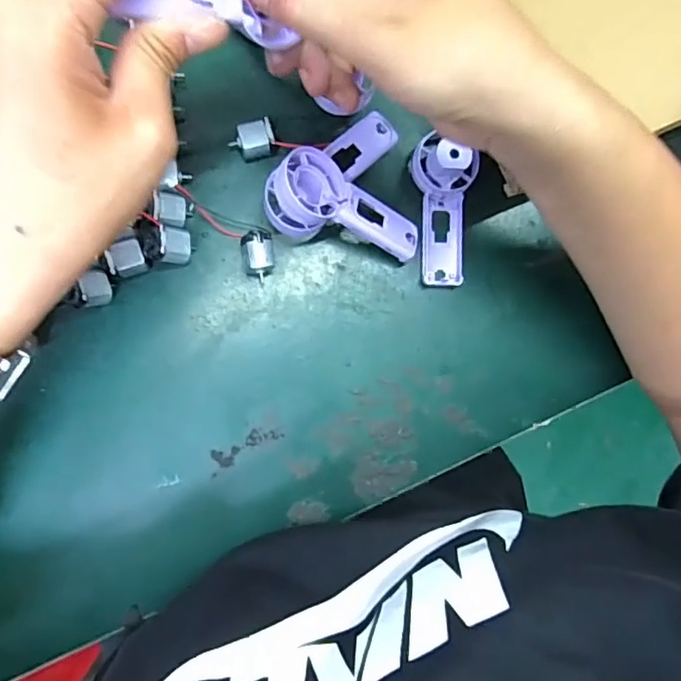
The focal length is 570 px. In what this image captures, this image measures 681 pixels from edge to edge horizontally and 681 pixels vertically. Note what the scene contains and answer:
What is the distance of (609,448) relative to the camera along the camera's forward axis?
3.554ft

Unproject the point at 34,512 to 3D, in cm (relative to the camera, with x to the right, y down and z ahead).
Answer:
(-17.2, 9.7, 32.2)

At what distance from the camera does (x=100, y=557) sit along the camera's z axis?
0.327 m

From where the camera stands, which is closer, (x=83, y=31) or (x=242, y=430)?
(x=83, y=31)

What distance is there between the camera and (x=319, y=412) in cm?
34.5

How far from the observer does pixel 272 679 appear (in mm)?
240

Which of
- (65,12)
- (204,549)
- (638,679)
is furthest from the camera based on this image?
(204,549)

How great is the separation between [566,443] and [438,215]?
0.863 metres

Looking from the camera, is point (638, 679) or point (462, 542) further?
point (462, 542)

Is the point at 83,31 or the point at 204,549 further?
the point at 204,549

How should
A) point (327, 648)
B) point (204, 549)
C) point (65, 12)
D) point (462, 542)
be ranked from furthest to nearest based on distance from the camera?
point (204, 549) → point (462, 542) → point (327, 648) → point (65, 12)

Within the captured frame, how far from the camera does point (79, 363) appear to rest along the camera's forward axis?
331 millimetres

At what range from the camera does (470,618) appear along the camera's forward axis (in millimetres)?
215

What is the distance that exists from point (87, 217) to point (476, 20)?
6.22 inches

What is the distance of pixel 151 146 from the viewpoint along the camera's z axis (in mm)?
202

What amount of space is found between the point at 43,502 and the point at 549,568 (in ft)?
0.886

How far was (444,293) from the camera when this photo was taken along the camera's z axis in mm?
355

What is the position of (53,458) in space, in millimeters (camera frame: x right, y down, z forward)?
(-164, 67, 327)

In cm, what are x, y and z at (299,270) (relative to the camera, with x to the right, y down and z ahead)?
(-2.5, -4.3, 34.6)

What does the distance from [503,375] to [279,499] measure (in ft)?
0.518

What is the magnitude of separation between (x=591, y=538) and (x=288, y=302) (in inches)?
8.12

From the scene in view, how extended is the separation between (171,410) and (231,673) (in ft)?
0.489

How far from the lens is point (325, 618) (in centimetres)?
28.0
